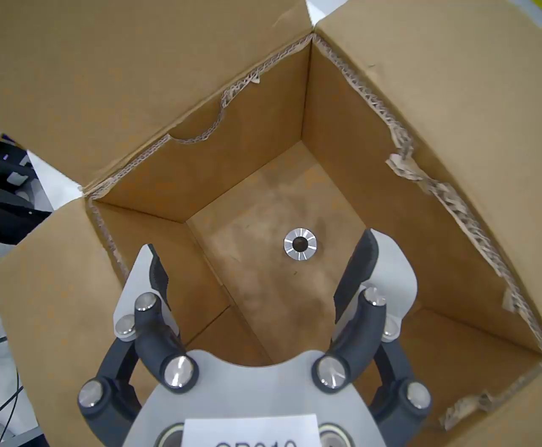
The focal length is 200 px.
Which is at a greater distance from the camera, the surface at x=221, y=39 or the surface at x=239, y=79?
Answer: The surface at x=239, y=79
What is the depth value of the surface at x=183, y=135 in inches?
Answer: Approximately 7.2 inches
Along the optical axis, what's the offset from the surface at x=90, y=313 to the surface at x=234, y=346 in inches?
Answer: Approximately 3.5 inches
Along the viewing direction, how far away is the surface at x=60, y=132 in inches?
Answer: Approximately 5.5 inches
